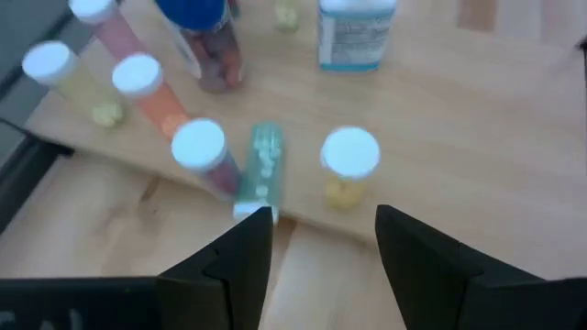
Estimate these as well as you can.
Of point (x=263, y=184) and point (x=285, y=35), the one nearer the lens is point (x=263, y=184).
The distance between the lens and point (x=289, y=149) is 21.0 centimetres.
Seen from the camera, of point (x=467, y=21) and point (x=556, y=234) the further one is point (x=467, y=21).
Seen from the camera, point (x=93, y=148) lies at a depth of 21.8 centimetres.
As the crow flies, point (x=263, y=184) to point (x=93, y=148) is 13.5 centimetres.
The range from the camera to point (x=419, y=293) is 7.5 centimetres.
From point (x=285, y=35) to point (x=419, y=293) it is 23.6 centimetres.
